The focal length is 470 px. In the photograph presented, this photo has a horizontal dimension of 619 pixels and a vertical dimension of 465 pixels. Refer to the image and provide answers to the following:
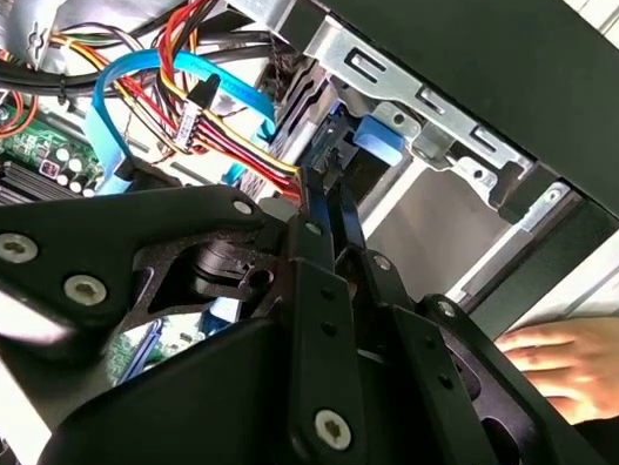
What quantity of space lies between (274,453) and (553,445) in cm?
5.8

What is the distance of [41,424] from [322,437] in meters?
0.039

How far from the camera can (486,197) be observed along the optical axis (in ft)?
0.565

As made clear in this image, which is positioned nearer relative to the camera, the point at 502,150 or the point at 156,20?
the point at 502,150

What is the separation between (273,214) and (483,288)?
0.091m

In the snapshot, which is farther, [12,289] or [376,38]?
[376,38]

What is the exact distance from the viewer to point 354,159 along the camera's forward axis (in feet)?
0.532

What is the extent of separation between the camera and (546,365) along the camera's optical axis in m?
0.388

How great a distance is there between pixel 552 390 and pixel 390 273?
33.4 cm

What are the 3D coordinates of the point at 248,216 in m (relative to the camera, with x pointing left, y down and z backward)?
(0.014, -0.004, -0.110)

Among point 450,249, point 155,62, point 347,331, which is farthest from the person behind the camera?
point 450,249

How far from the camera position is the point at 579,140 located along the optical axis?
0.144 metres

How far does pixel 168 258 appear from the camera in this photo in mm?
94

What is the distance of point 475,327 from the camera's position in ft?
0.395

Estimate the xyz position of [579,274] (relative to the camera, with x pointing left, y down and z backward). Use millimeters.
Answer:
(-221, 34, -387)

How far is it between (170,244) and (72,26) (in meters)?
0.225

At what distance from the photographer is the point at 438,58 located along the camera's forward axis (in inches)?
5.10

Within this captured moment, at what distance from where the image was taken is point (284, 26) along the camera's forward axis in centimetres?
12.8

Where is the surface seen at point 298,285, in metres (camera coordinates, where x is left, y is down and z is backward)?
(0.002, 0.011, -0.092)

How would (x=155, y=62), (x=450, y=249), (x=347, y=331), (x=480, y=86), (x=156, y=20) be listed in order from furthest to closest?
(x=156, y=20), (x=450, y=249), (x=155, y=62), (x=480, y=86), (x=347, y=331)

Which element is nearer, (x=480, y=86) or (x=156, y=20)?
(x=480, y=86)

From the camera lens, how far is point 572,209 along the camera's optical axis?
15.6cm

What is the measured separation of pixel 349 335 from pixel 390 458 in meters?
0.022
